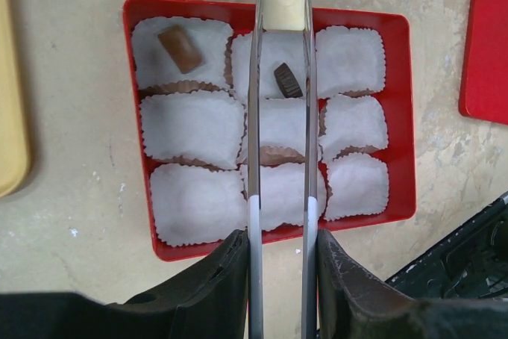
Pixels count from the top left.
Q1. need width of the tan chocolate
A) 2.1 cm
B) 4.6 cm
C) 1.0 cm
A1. A)

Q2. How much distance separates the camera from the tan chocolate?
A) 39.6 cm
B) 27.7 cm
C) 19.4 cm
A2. B)

